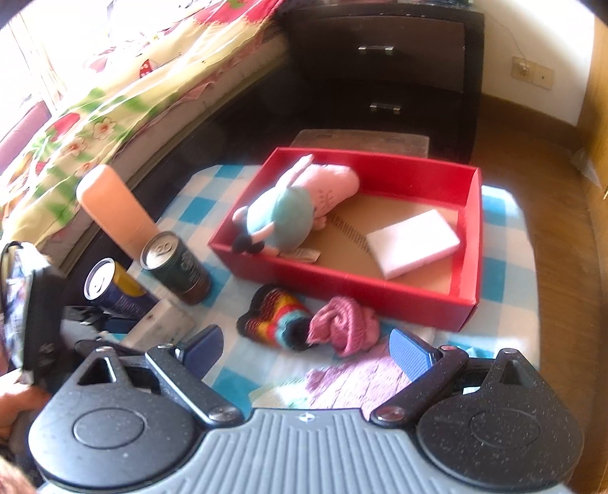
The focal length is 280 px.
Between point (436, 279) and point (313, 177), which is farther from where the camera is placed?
point (313, 177)

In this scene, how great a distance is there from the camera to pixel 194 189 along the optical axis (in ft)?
1.591

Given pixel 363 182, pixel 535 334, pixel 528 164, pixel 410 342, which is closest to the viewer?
pixel 410 342

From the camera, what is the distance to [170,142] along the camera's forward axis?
0.489 m

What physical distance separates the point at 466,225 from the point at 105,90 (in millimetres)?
835

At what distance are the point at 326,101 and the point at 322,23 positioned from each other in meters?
0.263

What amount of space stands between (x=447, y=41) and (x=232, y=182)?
0.581 meters

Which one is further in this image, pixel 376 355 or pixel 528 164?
pixel 528 164

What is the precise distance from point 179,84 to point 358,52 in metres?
0.454

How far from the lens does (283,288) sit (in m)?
0.298

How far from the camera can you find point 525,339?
0.227 metres

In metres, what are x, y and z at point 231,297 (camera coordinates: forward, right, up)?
(0.341, -0.092, -0.041)

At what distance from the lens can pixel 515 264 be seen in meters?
0.271

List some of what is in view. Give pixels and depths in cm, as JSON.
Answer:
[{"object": "red box", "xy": [465, 304], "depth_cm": 20.2}]

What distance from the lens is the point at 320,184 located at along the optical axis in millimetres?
329

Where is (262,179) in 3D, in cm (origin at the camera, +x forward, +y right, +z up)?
(36.6, -5.9, 11.3)

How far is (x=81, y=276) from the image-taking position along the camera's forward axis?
38.9cm

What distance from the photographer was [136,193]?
1.500 ft
